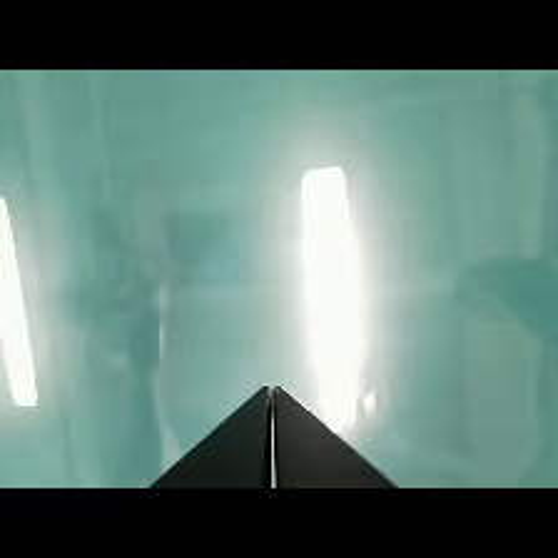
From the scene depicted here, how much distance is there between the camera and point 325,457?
0.14 meters

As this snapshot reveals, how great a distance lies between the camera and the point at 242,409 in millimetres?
173

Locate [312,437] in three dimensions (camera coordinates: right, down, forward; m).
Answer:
(0.019, 0.034, 0.152)

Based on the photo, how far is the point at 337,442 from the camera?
14.9 cm

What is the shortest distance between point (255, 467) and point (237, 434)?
0.02 m

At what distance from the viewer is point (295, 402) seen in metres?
0.18

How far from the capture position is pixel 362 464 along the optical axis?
136 millimetres

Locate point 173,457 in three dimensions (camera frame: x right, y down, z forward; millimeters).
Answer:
(-51, 108, 418)

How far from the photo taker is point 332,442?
0.15 metres

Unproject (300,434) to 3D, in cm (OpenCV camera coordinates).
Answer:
(1.6, 3.4, 15.4)

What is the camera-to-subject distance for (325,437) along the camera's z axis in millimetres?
152

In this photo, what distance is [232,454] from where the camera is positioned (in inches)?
5.59

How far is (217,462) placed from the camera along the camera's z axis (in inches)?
5.42
